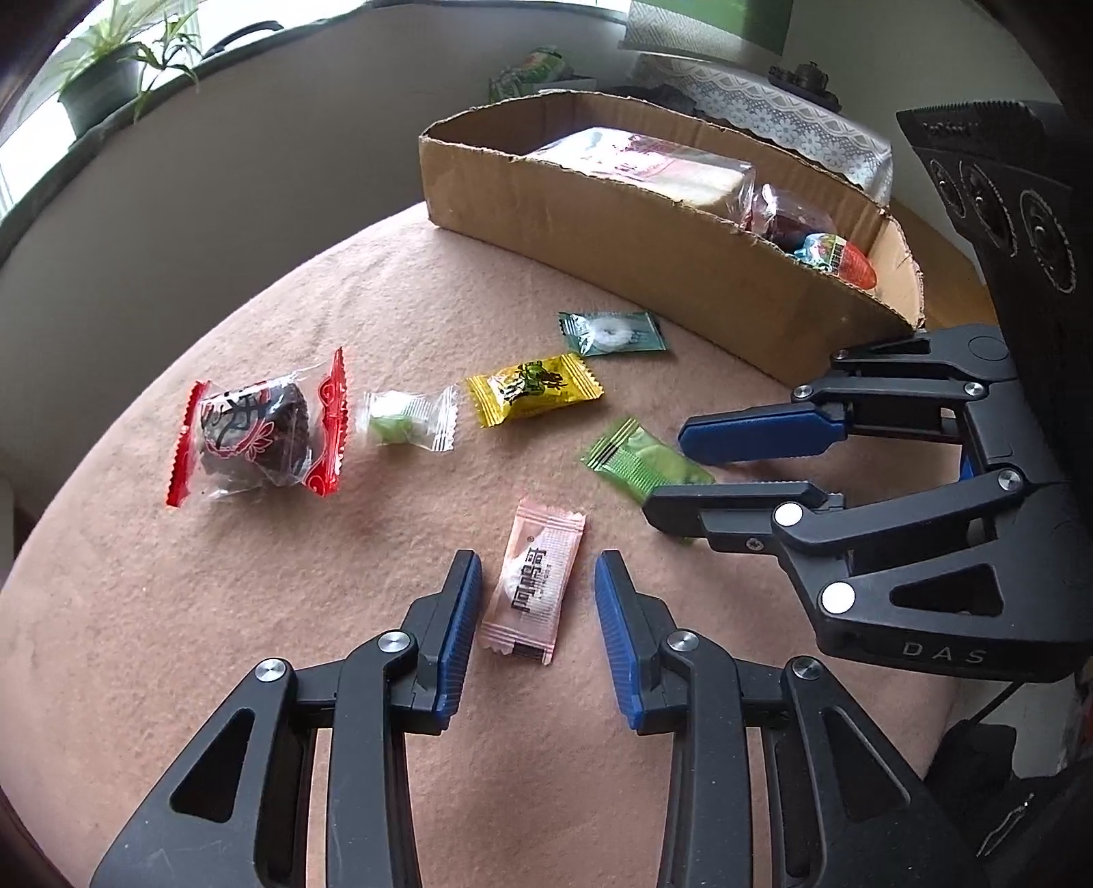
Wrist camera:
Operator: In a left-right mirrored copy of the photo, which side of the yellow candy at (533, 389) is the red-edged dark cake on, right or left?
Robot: Right.
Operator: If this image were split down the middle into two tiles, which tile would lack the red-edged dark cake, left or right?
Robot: Right.
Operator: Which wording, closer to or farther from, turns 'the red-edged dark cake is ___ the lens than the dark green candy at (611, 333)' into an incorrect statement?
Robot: Farther from.
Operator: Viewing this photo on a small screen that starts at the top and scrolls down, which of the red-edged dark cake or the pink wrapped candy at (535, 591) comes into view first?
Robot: The red-edged dark cake.
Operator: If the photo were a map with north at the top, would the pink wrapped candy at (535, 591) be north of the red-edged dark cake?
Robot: No.
